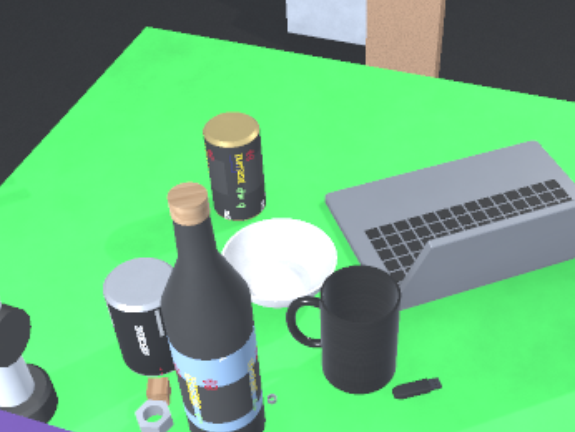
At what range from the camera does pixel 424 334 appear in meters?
0.919

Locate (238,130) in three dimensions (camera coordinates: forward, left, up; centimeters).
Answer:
(100.2, 5.6, 9.8)

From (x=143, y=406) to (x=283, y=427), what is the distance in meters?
0.141

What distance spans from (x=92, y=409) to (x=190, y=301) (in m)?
0.253

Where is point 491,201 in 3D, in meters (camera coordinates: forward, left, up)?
(1.054, -0.254, 0.018)

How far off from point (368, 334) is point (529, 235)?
7.51 inches

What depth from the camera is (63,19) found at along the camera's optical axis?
2812 mm

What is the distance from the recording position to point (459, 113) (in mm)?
1214

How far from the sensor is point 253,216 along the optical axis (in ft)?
3.495

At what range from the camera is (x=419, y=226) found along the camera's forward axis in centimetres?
102.9

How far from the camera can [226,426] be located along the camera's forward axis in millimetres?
787

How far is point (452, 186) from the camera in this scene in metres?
1.080

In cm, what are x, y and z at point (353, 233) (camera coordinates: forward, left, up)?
(102.5, -7.9, -2.1)

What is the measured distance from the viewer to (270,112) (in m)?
1.236

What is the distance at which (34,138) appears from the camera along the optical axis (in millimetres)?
2352
